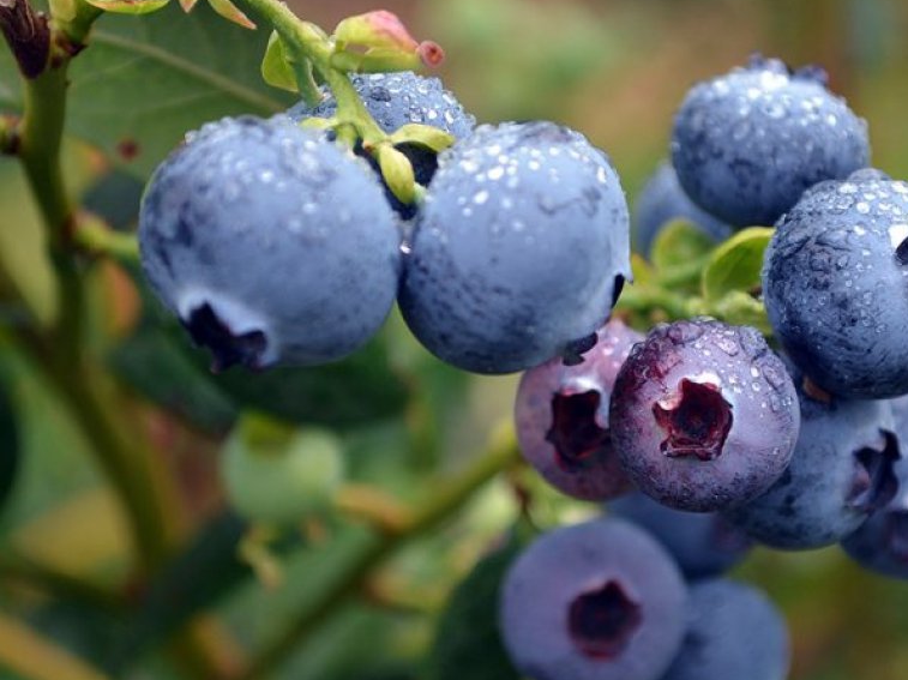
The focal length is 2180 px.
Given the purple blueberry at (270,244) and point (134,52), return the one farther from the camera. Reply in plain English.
Checking the purple blueberry at (270,244) against point (134,52), the farther from the camera turns out to be point (134,52).

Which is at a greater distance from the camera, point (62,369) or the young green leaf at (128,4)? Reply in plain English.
Ranking point (62,369) and the young green leaf at (128,4) by depth, the farther comes out as point (62,369).

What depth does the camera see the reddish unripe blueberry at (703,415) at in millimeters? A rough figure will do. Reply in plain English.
The z-distance from the camera to the reddish unripe blueberry at (703,415) is 140mm.

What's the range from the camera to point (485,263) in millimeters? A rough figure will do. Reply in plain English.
From the viewpoint of this photo, point (485,263) is 128mm away.

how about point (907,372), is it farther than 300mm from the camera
No

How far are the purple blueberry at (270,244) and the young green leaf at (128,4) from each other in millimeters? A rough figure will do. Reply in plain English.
Going straight from the purple blueberry at (270,244) to the young green leaf at (128,4) covers 24mm.

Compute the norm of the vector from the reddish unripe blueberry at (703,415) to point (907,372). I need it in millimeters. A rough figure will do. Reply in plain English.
The actual distance between the reddish unripe blueberry at (703,415) and point (907,372) is close to 14mm.

